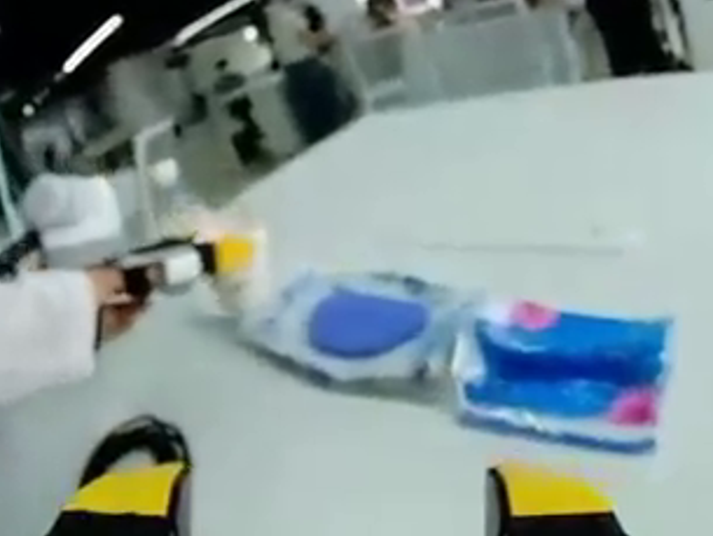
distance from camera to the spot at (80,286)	32.7 cm.
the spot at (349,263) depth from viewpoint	53.6 cm.
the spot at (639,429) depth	22.9 cm.
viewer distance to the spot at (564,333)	30.2 cm.
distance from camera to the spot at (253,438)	34.3 cm.
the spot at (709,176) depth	41.5 cm.
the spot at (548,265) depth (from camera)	40.4 cm.
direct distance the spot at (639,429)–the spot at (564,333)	8.8 cm.
